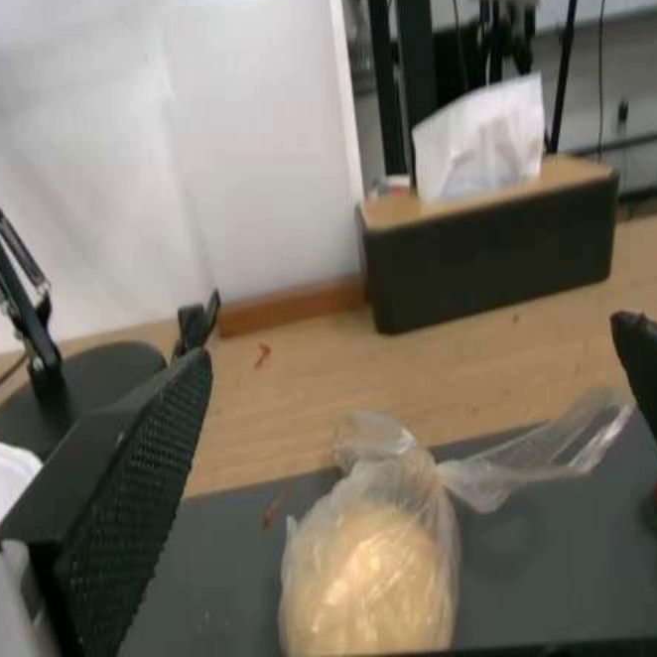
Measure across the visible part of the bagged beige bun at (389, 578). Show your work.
Physical span: about 6.8 cm
Opposite edges: (287, 582), (449, 576)
Span in pixels = sqrt((449 - 287)^2 + (582 - 576)^2) = 162 px
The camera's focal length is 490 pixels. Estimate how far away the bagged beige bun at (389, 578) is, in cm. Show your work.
Depth = focal length * physical span / span in pixels = 490 * 6.8 / 162 = 20.6 cm
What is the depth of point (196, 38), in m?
0.42
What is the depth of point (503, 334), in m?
0.40
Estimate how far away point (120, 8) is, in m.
0.42
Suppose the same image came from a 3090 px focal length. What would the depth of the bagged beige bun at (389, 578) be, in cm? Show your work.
Depth = focal length * physical span / span in pixels = 3090 * 6.8 / 162 = 129.7 cm
